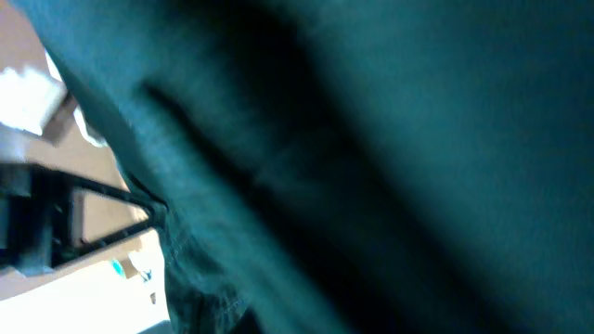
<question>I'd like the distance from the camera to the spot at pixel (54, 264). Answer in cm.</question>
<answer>Around 18.2 cm.</answer>
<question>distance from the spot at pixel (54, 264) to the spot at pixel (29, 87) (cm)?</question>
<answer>Around 11.6 cm.</answer>
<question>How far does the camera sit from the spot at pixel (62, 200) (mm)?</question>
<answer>Around 195 mm.</answer>
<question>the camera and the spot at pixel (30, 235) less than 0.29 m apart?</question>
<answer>Yes.</answer>
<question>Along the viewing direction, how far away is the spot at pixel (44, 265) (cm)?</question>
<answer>Around 17.9 cm.</answer>
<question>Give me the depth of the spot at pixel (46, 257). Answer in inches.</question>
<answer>Around 7.2 in.</answer>
